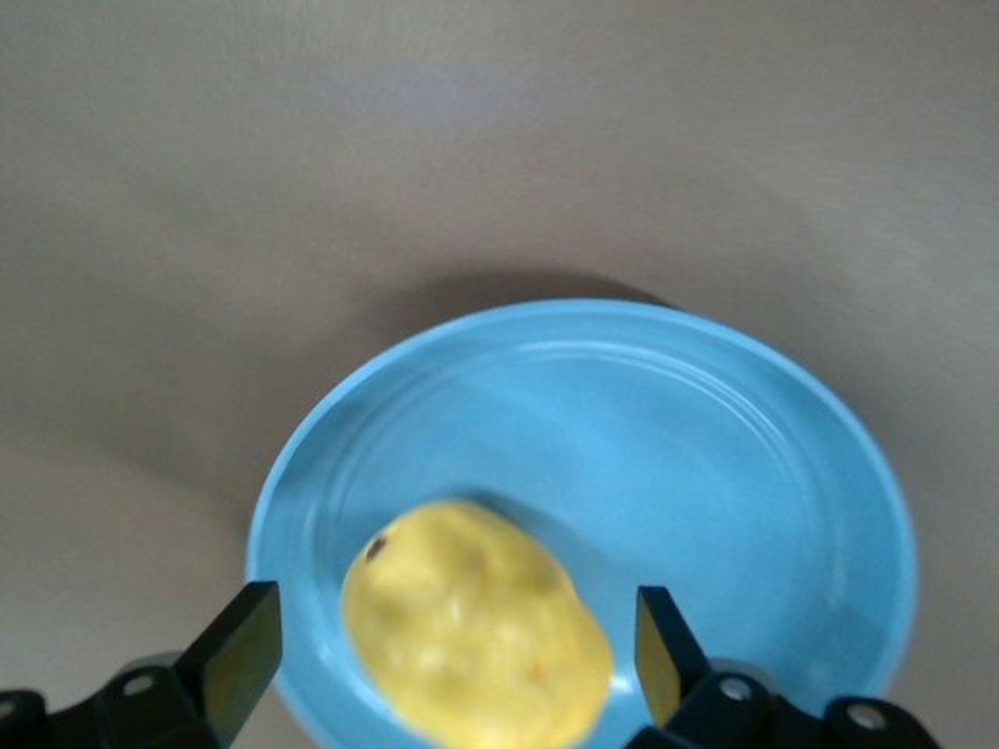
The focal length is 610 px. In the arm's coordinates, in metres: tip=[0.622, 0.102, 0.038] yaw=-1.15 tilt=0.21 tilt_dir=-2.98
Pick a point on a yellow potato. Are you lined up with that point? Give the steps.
Yellow potato: at (473, 632)
Spot straight below the gripper: (463, 596)
Offset right in the image ≈ 0.004 m
Offset up in the image ≈ -0.002 m
Image right, in the arm's axes = (cos(yaw), sin(yaw)) = (cos(-1.15), sin(-1.15)) = (0.408, -0.913)
Image up, in the arm's axes = (-sin(yaw), cos(yaw)) = (0.913, 0.408)
Move = offset right · image right + offset up · image up = 0.004 · (0.408, -0.913) + (-0.002) · (0.913, 0.408) = (0.000, -0.004) m
Target = tip + move = (0.622, 0.102) + (0.000, -0.004) = (0.622, 0.098) m
Distance to move = √(0.000² + (-0.004)²) = 0.004 m
Lined up (within 0.02 m)? 0.004 < 0.02, so yes
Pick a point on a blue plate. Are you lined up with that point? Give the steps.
Blue plate: at (653, 443)
Spot straight below the gripper: (463, 596)
Offset right in the image ≈ 0.056 m
Offset up in the image ≈ 0.029 m
Image right, in the arm's axes = (cos(yaw), sin(yaw)) = (cos(-1.15), sin(-1.15)) = (0.408, -0.913)
Image up, in the arm's axes = (-sin(yaw), cos(yaw)) = (0.913, 0.408)
Move = offset right · image right + offset up · image up = 0.056 · (0.408, -0.913) + 0.029 · (0.913, 0.408) = (0.049, -0.039) m
Target = tip + move = (0.622, 0.102) + (0.049, -0.039) = (0.671, 0.063) m
Distance to move = √(0.049² + (-0.039)²) = 0.063 m
Lined up (within 0.02 m)? 0.063 ≥ 0.02, so no
